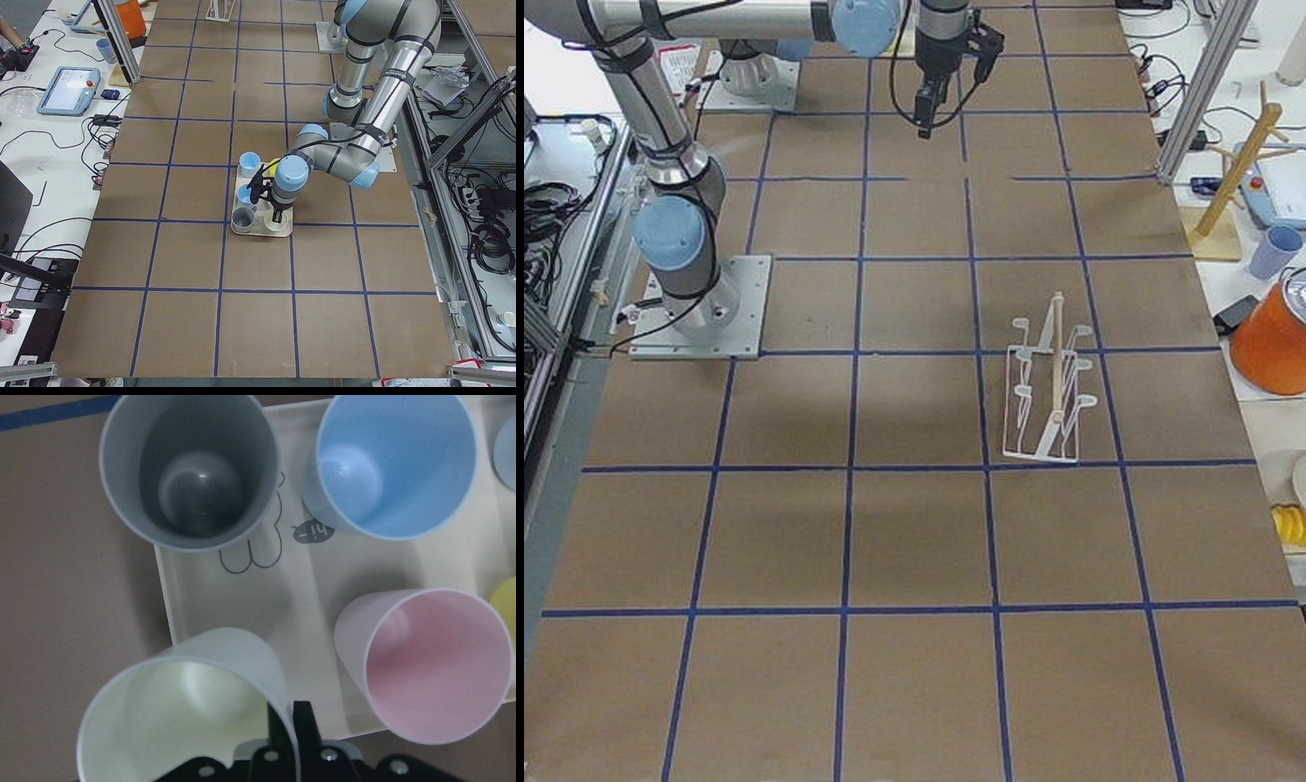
Work out how far the grey cup at <188, 471> is from the spot at <401, 420>. -> 125mm
Is distance camera to the spot at <168, 488> smaller than 600mm? True or false? -> true
How much distance lies between the spot at <458, 558> and the spot at <414, 580>, point to point? -> Around 35mm.
Compute the norm of the vector from the spot at <192, 432> to the spot at <491, 679>. -> Estimated: 201mm.
I'm wondering how far the spot at <21, 515> is from the spot at <168, 488>. -> Around 91mm.
Given the spot at <192, 432> and the grey cup at <188, 471>, return the one farther from the camera. -> the grey cup at <188, 471>
How far away does the spot at <458, 558> sit from the point where this was shot? -> Its depth is about 262mm.
